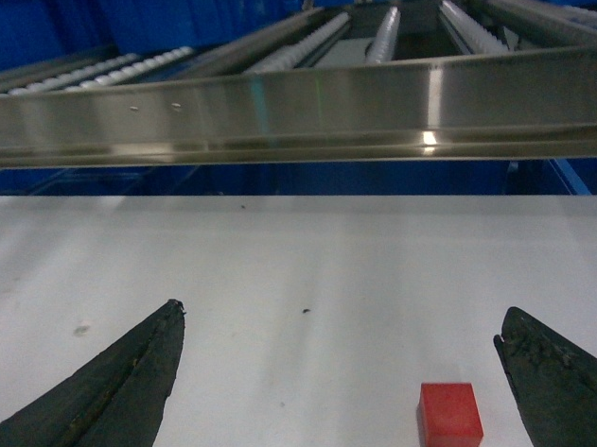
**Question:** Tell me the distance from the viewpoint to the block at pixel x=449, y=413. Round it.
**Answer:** 24cm

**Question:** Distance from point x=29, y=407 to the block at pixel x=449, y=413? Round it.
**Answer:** 24cm

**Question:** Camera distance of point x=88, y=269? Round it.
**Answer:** 46cm

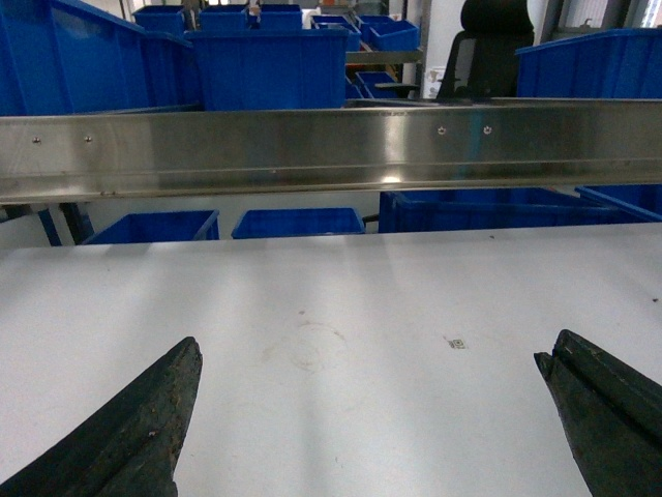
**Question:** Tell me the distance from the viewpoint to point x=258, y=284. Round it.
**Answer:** 50cm

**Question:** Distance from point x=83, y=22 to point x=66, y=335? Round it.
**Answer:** 48cm

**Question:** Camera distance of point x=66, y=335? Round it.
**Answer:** 42cm

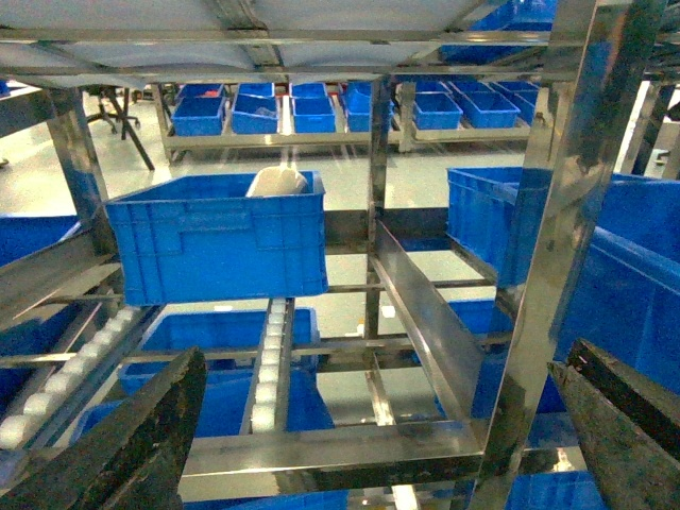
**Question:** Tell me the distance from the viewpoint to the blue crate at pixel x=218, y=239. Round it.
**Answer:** 63cm

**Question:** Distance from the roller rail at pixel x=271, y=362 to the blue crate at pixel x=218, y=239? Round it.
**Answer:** 21cm

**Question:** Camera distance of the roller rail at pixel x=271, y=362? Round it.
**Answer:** 53cm

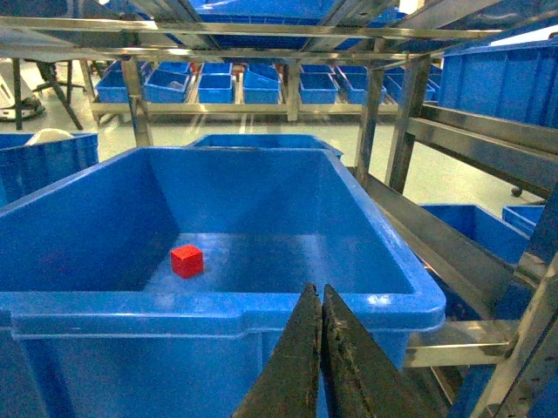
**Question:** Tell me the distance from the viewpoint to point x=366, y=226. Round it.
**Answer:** 32cm

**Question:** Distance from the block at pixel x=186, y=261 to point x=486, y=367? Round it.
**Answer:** 44cm

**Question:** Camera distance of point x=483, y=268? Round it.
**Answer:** 53cm

